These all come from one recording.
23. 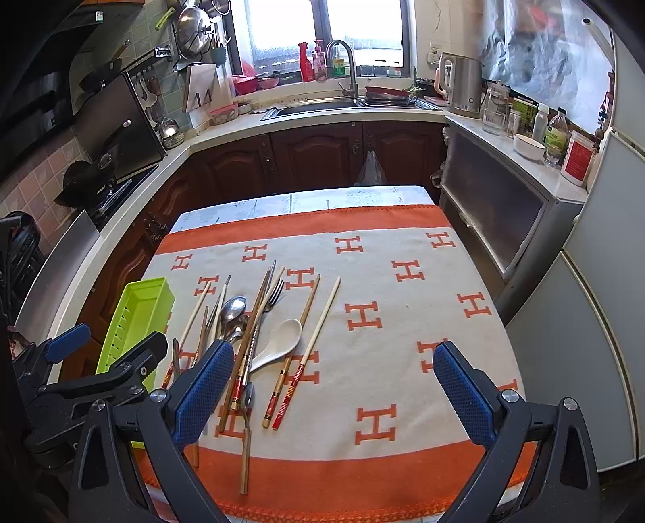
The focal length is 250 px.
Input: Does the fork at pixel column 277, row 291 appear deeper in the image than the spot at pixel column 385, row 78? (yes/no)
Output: no
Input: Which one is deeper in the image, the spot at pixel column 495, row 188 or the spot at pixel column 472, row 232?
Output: the spot at pixel column 472, row 232
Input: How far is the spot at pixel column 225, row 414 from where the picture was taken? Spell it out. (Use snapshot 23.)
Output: twenty-six centimetres
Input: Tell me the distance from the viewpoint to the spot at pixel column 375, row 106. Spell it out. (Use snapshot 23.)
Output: eighty-seven centimetres
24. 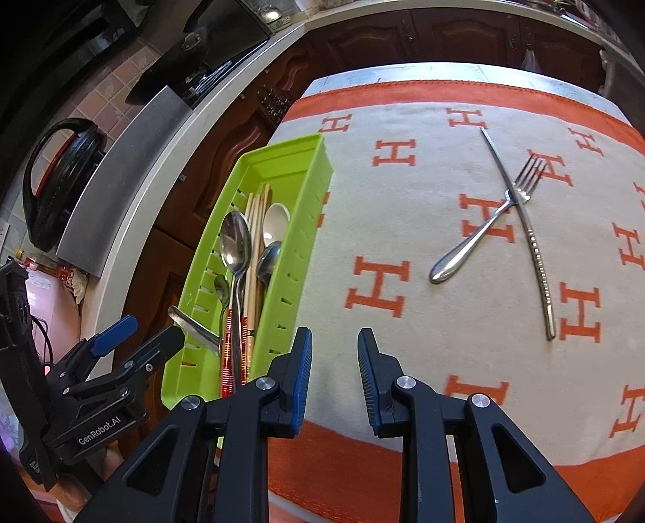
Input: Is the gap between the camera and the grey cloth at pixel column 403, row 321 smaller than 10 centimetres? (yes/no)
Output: no
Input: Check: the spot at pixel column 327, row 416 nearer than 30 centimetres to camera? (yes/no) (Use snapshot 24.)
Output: yes
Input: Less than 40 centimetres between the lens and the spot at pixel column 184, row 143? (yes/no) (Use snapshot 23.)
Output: no
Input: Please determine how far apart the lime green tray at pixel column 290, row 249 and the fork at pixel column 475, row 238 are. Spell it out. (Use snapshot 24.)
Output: fifteen centimetres
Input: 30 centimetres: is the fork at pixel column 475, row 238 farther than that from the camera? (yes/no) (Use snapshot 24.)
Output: no
